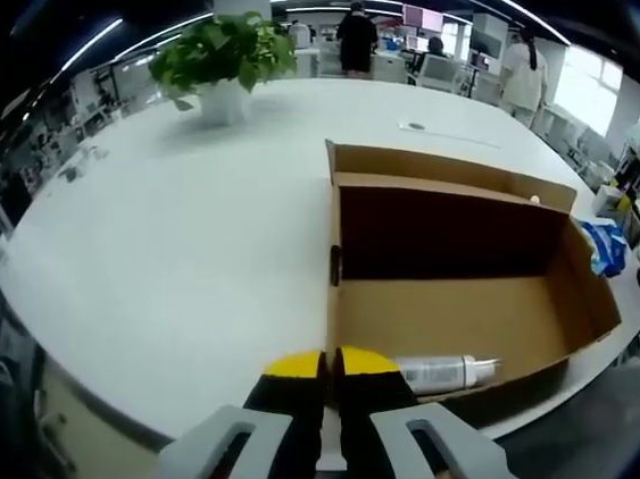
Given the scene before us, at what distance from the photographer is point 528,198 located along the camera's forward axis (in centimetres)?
29.3

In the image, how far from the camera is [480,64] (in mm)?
2178

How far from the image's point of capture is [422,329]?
185mm

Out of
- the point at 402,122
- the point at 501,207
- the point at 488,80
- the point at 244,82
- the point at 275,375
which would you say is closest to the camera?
the point at 275,375

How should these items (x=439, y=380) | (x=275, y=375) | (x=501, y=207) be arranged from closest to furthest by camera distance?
1. (x=275, y=375)
2. (x=439, y=380)
3. (x=501, y=207)

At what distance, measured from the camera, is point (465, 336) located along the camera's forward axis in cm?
17.8

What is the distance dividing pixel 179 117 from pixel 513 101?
3.294m

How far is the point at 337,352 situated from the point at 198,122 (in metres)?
0.733

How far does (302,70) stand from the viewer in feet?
8.090

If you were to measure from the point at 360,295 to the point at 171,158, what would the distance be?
1.617ft

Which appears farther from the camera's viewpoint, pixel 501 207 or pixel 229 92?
pixel 229 92

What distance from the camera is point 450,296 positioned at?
202mm

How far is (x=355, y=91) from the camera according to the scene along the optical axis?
28.60 inches

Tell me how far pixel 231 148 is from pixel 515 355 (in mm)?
554

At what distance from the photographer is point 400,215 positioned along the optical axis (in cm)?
19.0

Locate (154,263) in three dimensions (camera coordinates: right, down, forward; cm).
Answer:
(-21.1, 3.0, 25.0)

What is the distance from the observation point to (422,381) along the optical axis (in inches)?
5.42

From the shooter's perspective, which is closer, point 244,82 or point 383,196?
point 383,196

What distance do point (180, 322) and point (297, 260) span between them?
142 mm

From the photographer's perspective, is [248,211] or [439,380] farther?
[248,211]

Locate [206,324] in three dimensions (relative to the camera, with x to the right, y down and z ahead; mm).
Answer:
(-110, 80, 202)

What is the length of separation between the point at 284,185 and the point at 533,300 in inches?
14.51

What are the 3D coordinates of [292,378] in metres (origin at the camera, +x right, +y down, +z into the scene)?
(-0.011, 0.054, 0.081)
